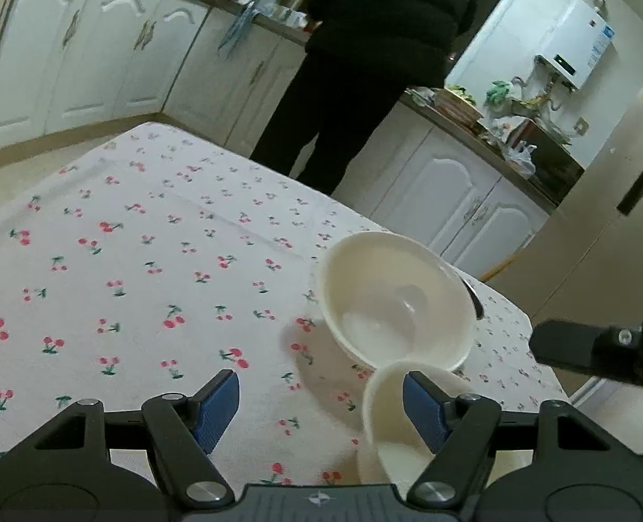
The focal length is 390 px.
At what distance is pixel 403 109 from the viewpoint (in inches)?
65.58

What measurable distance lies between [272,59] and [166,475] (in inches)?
74.57

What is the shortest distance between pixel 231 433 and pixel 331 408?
0.071m

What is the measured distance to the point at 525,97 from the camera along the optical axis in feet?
6.981

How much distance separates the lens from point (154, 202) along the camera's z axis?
0.310 m

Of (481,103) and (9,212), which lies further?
(481,103)

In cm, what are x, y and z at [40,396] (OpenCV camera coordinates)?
(-12.8, 5.8, 13.7)

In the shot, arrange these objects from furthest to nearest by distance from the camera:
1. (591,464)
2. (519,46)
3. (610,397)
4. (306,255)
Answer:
(519,46), (610,397), (306,255), (591,464)

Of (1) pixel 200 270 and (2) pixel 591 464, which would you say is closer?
(2) pixel 591 464

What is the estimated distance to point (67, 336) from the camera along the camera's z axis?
17.1cm

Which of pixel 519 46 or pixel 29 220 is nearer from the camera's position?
pixel 29 220

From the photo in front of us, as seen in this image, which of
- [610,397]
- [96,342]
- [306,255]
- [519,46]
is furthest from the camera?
[519,46]

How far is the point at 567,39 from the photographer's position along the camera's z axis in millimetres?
1890

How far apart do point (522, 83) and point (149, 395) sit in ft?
8.714

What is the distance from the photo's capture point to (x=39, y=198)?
23.5cm

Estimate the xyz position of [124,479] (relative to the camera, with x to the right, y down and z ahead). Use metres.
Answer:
(-0.036, 0.039, 0.057)

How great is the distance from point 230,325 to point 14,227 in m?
0.164

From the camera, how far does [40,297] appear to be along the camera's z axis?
17.8 cm

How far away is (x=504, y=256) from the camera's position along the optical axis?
183.5cm

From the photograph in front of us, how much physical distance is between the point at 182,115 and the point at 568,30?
7.940 feet

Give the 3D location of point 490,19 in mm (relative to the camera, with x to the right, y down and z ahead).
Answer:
(1069, -1577, 2020)

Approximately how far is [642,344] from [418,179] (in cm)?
175.1

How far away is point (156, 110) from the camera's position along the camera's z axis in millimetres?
1763
